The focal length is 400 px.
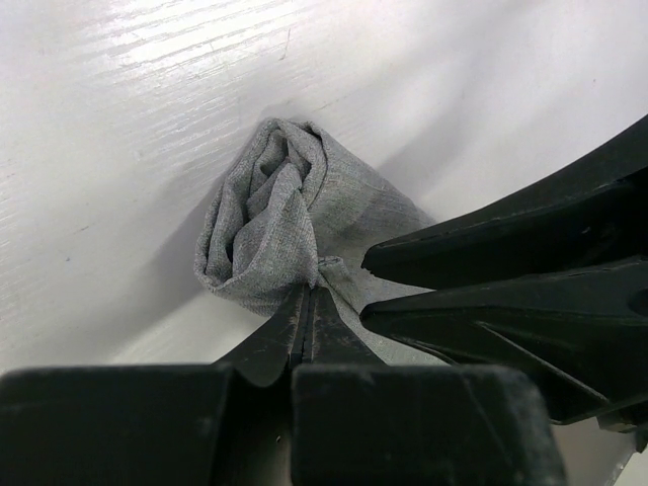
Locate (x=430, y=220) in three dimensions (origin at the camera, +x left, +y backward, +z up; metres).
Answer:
(-0.059, -0.225, 0.016)

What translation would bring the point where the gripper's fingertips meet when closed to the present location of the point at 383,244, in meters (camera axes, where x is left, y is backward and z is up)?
(-0.027, 0.000, 0.018)

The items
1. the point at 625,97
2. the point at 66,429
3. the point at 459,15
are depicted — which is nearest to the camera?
the point at 66,429

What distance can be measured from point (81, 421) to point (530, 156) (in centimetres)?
31.7

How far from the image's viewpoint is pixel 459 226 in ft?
0.456

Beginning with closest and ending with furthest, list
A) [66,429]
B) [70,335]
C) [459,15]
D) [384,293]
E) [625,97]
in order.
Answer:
[66,429] < [70,335] < [384,293] < [459,15] < [625,97]

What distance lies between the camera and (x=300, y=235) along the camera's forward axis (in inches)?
5.60

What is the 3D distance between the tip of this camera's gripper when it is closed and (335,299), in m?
0.015

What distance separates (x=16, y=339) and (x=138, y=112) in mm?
85

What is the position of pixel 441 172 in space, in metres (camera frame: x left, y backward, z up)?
(-0.068, -0.234, 0.045)

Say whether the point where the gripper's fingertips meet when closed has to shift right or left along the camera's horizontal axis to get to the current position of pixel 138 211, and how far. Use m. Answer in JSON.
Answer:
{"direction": "left", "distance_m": 0.062}

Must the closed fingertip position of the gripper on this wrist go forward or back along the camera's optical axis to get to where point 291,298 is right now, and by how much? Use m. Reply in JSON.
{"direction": "back", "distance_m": 0.023}

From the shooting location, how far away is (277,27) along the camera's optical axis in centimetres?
15.3

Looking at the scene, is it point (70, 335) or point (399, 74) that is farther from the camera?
point (399, 74)

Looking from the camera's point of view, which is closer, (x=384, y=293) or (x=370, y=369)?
(x=370, y=369)

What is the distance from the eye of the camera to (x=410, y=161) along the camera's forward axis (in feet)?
0.708

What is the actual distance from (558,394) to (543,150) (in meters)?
0.228

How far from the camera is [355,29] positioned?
0.174 meters

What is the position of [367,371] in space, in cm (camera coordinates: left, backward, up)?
(-0.3, -3.4, -1.1)

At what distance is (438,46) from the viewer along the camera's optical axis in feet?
0.674

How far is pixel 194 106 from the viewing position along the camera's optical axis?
14.3 cm

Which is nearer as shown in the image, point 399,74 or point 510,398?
point 510,398

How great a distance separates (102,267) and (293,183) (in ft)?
0.243

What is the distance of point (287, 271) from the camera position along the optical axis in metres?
0.141

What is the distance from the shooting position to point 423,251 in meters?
0.145

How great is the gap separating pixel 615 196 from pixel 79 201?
0.170 meters
